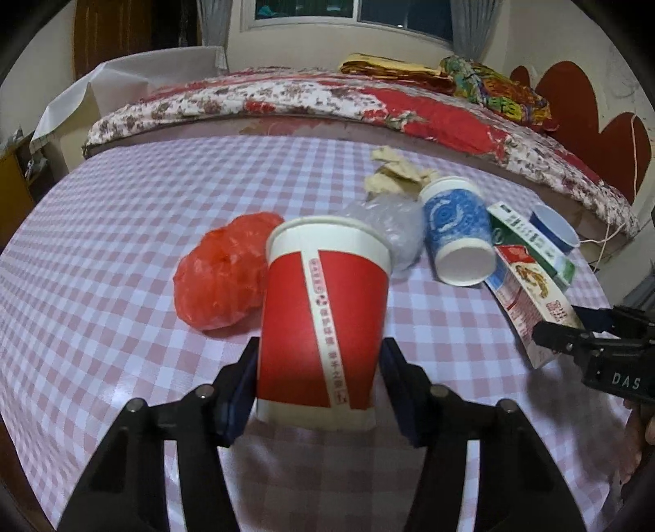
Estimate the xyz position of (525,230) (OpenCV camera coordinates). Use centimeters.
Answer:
(22.4, -5.3, 20.2)

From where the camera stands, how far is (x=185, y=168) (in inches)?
12.57

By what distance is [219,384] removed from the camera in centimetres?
7.8

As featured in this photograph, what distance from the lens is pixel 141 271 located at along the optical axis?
0.190 meters

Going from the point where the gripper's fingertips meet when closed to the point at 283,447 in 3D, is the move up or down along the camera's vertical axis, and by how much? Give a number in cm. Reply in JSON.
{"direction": "down", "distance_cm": 6.1}

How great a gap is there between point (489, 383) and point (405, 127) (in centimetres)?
43.5

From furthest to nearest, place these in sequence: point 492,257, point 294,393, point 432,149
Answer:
1. point 432,149
2. point 492,257
3. point 294,393

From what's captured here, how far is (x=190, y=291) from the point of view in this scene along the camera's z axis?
130 mm

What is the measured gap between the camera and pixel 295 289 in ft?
0.300

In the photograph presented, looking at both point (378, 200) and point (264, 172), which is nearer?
point (378, 200)

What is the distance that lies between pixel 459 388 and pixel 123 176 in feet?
1.786

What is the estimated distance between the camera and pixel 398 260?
18.6cm

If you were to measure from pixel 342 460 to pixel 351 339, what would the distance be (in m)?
0.087

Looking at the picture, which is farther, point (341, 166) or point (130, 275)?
point (341, 166)

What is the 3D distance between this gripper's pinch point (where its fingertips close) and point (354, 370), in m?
0.051

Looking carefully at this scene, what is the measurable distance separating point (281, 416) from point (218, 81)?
104.2 cm

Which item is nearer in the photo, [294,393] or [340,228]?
[294,393]

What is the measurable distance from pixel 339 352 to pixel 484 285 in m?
0.191

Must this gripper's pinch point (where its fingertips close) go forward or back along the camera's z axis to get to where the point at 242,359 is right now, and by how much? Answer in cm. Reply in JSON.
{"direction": "back", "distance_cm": 3.8}

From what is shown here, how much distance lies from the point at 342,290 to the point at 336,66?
1950mm

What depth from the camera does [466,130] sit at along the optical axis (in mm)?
375

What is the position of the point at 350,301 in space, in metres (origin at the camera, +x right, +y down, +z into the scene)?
(0.011, 0.008, 0.090)

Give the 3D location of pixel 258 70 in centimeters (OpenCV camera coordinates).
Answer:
(-36.5, -122.9, 106.2)

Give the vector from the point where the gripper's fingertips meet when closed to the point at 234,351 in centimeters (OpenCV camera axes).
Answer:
(-5.7, 1.4, 2.4)

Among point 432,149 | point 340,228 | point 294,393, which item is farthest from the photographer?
point 432,149

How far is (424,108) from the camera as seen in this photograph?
390 mm

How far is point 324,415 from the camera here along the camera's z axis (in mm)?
73
